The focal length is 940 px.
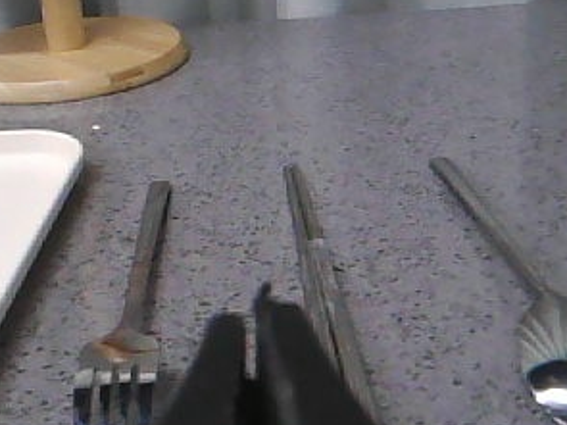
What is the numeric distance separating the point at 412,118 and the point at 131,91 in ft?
0.542

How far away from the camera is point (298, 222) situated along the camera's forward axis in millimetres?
378

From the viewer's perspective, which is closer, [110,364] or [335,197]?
[110,364]

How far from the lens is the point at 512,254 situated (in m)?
0.345

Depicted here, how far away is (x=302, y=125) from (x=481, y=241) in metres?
0.142

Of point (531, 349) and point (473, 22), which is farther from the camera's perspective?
point (473, 22)

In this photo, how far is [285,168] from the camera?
0.425m

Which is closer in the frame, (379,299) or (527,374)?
(527,374)

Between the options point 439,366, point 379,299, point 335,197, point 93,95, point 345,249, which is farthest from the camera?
point 93,95

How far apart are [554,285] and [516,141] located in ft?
0.415

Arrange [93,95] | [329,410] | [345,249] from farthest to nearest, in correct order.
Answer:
[93,95], [345,249], [329,410]

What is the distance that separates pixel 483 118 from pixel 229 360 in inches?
15.28

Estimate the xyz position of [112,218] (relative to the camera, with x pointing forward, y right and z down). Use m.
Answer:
(0.392, -0.071, 0.002)

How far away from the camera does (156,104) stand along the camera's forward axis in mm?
511

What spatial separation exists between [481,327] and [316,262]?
67 mm

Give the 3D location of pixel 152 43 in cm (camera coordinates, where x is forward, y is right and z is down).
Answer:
(57.9, -8.1, -10.5)

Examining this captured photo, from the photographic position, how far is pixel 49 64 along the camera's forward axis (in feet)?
1.814

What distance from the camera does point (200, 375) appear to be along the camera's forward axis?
3.80 inches

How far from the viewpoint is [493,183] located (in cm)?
40.4

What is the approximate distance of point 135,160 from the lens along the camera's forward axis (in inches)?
17.49

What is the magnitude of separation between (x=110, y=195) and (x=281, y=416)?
1.086 ft

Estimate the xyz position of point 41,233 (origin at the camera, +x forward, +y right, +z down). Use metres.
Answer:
(0.356, -0.091, 0.008)

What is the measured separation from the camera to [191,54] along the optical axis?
59.0 cm
